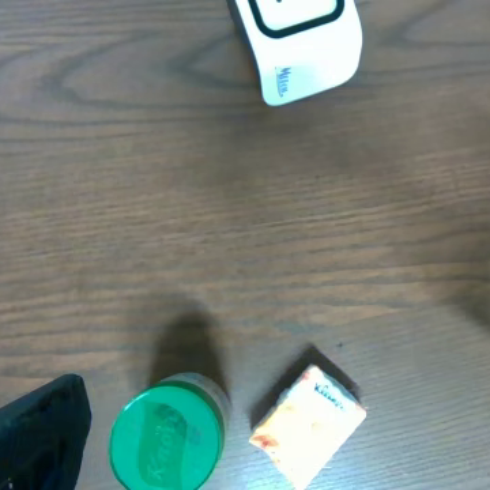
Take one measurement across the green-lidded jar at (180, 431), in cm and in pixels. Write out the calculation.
True span: about 6.5 cm
Endpoints: (112, 431), (225, 431)
Span in the image = 225 - 112 = 113 px
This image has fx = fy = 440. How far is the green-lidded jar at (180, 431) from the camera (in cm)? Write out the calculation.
Depth = focal length * true span / span in the image = 440 * 6.5 / 113 = 25.3 cm
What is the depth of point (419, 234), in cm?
37.8
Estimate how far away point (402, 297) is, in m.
0.368
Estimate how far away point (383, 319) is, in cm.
36.3
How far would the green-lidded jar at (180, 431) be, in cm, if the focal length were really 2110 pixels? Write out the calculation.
Depth = focal length * true span / span in the image = 2110 * 6.5 / 113 = 121.4 cm
